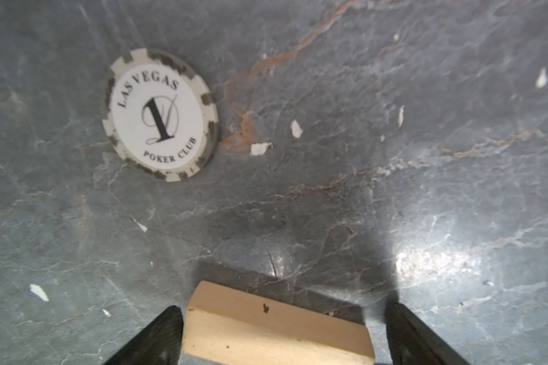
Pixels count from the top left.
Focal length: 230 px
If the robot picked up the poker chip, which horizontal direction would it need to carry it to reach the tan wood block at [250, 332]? Right.
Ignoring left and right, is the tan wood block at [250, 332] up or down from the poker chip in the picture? Down.
